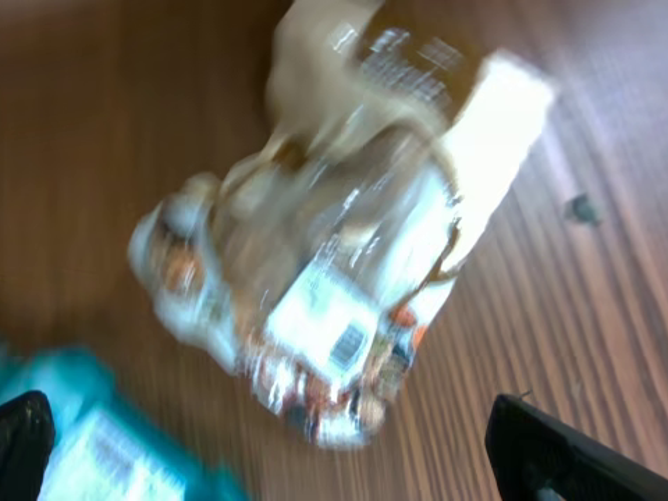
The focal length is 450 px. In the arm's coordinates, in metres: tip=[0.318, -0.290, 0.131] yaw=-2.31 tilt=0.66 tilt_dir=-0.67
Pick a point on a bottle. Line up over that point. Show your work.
Bottle: at (117, 459)
Spot straight below the gripper: (285, 380)
Offset right in the image: about -0.074 m
Offset up in the image: about -0.033 m
Image right, in the arm's axes = (cos(yaw), sin(yaw)) = (cos(-2.31), sin(-2.31)) = (-0.674, -0.739)
Image up, in the arm's axes = (-sin(yaw), cos(yaw)) = (0.739, -0.674)
Move = offset right * image right + offset up * image up = -0.074 * (-0.674, -0.739) + (-0.033) * (0.739, -0.674) = (0.025, 0.077) m
Goal = tip + move = (0.318, -0.290) + (0.025, 0.077) = (0.343, -0.213) m
Distance to move = sqrt(0.025^2 + 0.077^2) = 0.081 m
Lined up to begin with (within 0.02 m)? 0.081 >= 0.02, so no
